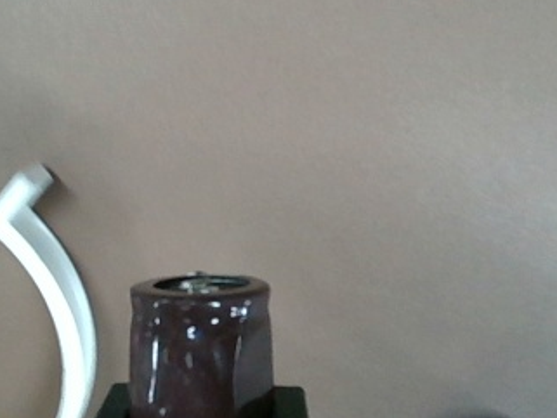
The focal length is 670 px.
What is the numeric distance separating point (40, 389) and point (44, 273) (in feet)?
0.225

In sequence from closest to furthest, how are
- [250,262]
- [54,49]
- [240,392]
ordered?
[240,392] < [54,49] < [250,262]

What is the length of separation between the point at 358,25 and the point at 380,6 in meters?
0.012

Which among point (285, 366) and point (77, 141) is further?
point (285, 366)

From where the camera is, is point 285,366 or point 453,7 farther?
point 285,366

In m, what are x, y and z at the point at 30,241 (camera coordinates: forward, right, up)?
(0.257, -0.096, -0.013)

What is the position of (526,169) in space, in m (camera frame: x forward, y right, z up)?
(0.285, 0.103, 0.017)

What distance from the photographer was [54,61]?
265 millimetres

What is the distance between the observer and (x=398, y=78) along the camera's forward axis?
27.4 cm

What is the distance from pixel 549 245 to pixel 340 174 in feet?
0.313

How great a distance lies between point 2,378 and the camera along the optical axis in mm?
293

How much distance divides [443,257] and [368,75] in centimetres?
8.4

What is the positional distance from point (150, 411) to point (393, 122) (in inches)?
7.04

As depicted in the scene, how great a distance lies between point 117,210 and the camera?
0.280 metres

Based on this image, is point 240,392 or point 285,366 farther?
point 285,366

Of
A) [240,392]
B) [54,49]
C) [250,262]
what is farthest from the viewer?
[250,262]

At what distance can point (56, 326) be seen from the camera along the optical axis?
289 millimetres

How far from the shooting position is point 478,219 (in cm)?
28.9

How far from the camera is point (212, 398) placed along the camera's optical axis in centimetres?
13.0

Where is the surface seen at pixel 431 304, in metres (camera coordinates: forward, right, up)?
(0.296, 0.066, -0.041)

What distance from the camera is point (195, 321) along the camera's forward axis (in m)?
0.128

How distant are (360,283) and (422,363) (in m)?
0.047

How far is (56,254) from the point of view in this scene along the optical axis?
0.271 metres
